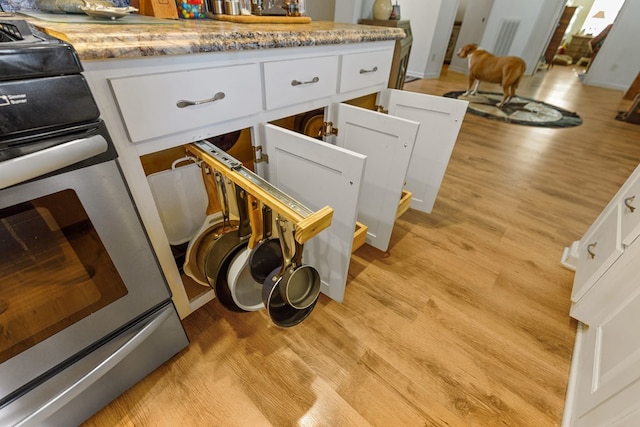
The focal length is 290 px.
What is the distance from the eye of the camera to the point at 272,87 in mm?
901

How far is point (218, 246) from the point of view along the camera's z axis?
0.93 m

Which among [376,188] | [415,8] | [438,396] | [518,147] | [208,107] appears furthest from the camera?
[415,8]

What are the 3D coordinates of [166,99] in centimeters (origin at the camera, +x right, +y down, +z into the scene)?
(-36, -27, 68)

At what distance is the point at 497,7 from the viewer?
516 cm

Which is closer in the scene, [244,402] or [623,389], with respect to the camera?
[623,389]

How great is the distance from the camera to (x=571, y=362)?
1036 millimetres

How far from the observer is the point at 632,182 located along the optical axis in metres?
1.06

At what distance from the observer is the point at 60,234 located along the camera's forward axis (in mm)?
562

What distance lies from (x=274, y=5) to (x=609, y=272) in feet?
5.17

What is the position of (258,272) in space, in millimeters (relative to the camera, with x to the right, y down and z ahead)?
(-185, 178, 867)

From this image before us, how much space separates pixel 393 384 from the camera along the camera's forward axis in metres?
0.96

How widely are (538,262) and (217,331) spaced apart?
1.56 metres

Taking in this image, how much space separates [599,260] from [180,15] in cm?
175

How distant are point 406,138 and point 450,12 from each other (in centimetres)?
512

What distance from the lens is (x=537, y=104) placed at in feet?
13.2

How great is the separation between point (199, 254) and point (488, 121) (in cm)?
358

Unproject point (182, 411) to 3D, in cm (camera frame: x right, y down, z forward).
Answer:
(-41, 59, 86)

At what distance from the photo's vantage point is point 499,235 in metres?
1.64

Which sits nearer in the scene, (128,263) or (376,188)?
(128,263)

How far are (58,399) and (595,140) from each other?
4347mm

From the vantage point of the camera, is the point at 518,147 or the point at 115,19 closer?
the point at 115,19

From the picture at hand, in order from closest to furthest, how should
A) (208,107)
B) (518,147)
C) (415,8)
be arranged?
(208,107), (518,147), (415,8)
